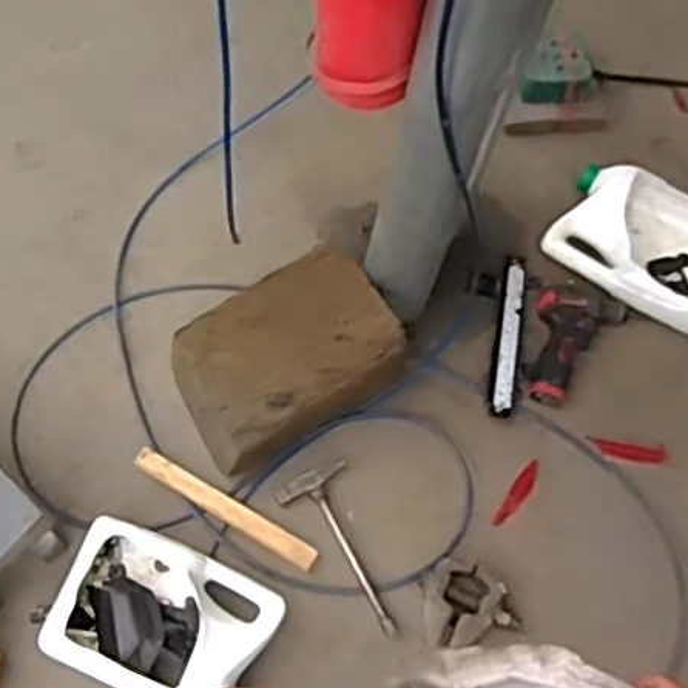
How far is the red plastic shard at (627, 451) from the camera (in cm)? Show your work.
Edges: (589, 441), (667, 451)
True size ≈ 12.2 cm
Apparent size = √((667 − 589)² + (451 − 441)²) = 79 px
Focal length ≈ 920 px
Depth = focal length × true size / apparent size = 920 × 12.2 / 79 = 142.1 cm
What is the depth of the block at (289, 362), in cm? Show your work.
Edges: (189, 414), (382, 296)
True size ≈ 34.6 cm
Apparent size = √((382 − 189)² + (414 − 296)²) = 226 px
Depth = focal length × true size / apparent size = 920 × 34.6 / 226 = 140.8 cm
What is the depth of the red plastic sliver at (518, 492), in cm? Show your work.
Edges: (538, 461), (496, 526)
True size ≈ 11.7 cm
Apparent size = √((538 − 496)² + (526 − 461)²) = 77 px
Depth = focal length × true size / apparent size = 920 × 11.7 / 77 = 139.8 cm
